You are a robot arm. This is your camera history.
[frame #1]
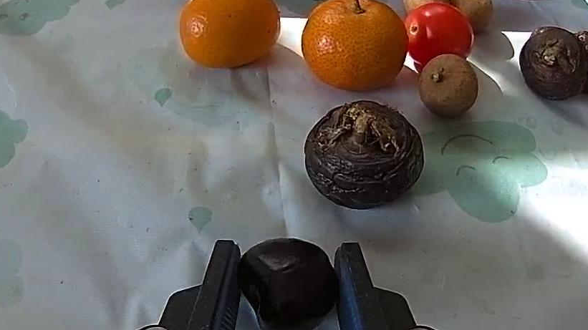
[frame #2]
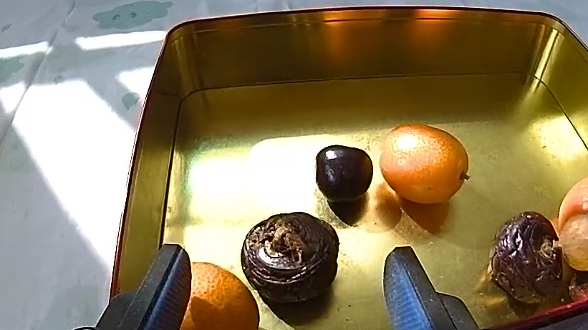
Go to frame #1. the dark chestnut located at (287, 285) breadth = 2.3 cm
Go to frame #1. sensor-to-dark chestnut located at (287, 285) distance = 10.4 cm
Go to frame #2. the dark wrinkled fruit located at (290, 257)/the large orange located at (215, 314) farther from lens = The dark wrinkled fruit
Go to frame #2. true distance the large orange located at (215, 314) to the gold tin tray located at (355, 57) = 17.4 cm
